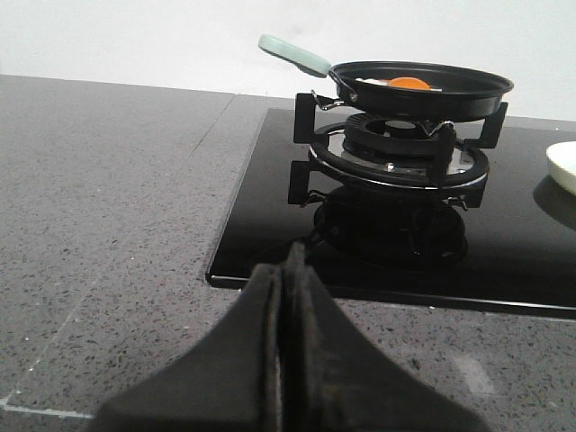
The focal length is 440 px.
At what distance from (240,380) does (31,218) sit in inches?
11.54

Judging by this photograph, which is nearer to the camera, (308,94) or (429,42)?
(308,94)

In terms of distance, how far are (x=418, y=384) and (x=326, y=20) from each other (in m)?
0.664

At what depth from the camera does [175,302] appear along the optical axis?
0.765 feet

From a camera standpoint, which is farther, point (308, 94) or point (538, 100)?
point (538, 100)

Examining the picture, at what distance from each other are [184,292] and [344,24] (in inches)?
21.36

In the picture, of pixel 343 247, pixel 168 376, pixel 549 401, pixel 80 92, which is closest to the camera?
pixel 168 376

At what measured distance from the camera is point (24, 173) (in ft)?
1.217

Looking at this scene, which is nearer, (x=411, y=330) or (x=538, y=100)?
(x=411, y=330)

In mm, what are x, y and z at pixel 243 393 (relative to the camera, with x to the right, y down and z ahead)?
(-6, 27, 60)

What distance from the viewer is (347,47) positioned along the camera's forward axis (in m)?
0.678

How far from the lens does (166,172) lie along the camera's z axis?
0.395m

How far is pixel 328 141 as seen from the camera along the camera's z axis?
0.446 m

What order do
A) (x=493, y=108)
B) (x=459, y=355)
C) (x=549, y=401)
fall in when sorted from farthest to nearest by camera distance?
1. (x=493, y=108)
2. (x=459, y=355)
3. (x=549, y=401)

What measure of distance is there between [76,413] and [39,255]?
0.125 meters

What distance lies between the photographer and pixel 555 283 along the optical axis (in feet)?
0.882

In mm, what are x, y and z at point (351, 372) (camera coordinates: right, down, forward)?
(10, 27, 69)

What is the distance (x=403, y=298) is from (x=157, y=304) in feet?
0.437

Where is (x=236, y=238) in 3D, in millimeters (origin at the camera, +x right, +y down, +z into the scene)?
(-34, 28, 288)

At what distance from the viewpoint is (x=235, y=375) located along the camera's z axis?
0.065 metres

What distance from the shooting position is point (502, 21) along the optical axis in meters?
0.654

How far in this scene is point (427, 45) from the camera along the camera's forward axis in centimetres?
67.3

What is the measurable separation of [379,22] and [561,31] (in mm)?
269
